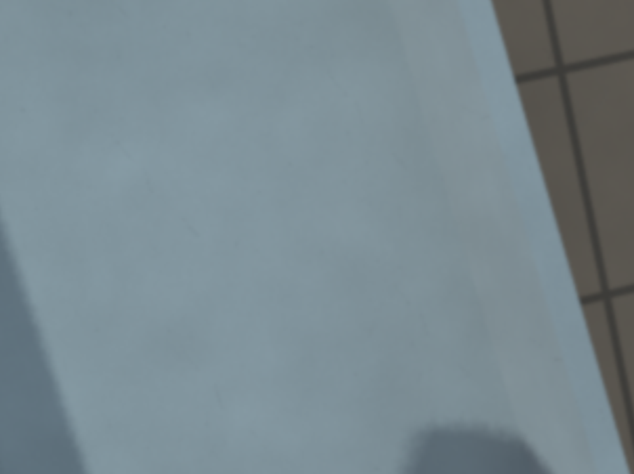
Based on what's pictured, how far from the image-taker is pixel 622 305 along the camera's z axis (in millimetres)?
278

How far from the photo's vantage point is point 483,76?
22.6 centimetres

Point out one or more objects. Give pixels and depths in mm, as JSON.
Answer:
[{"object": "tray", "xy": [143, 307], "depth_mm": 252}]

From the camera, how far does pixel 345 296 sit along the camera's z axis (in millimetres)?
261

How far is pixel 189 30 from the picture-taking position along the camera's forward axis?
0.256 meters

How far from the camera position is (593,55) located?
0.279m

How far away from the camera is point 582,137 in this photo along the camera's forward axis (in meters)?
0.278

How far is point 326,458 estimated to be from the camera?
10.18 inches
